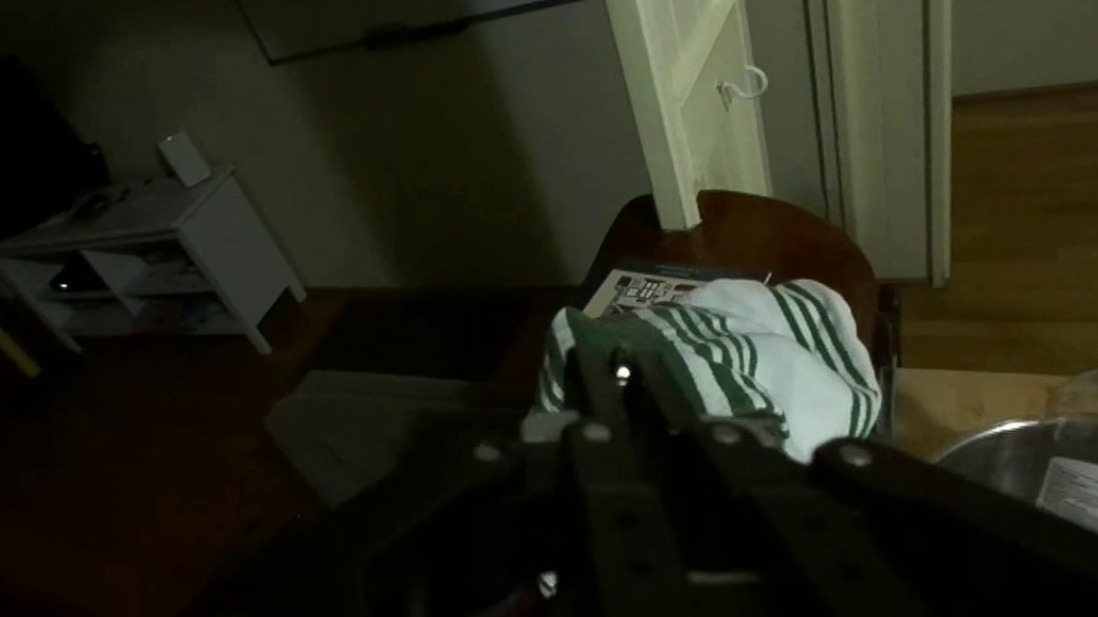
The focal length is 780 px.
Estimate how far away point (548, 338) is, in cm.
54.2
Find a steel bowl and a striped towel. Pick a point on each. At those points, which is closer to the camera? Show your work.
Steel bowl: at (1003, 455), depth ≈ 55.2 cm
Striped towel: at (758, 344), depth ≈ 49.5 cm
Depths: 49.5 < 55.2
Closer: striped towel
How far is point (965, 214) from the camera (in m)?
2.19
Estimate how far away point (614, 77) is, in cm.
200.8
